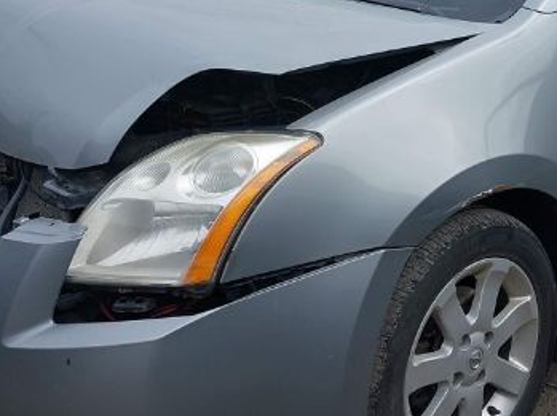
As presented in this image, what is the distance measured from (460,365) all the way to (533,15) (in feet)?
3.03

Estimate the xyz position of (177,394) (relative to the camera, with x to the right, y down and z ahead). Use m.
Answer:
(-0.20, 0.37, 2.19)

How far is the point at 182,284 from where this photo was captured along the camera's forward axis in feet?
7.22

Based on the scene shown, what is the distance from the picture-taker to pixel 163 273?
2.22 m

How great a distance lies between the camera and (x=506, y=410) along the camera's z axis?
111 inches

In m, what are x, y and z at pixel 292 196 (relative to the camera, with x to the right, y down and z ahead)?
(0.03, -0.02, 2.25)

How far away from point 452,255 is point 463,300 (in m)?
0.21

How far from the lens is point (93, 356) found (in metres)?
2.18

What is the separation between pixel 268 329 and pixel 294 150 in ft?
1.23

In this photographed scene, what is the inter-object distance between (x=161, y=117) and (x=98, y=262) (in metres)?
0.46

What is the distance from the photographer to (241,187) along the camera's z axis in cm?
224

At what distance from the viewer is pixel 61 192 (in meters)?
2.44

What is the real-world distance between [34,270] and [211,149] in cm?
44

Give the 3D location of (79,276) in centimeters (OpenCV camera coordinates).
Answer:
(-40, 14, 226)

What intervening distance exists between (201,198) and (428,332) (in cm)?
72

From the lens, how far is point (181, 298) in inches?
87.3

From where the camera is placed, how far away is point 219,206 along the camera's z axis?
2226mm

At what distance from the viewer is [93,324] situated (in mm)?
2230
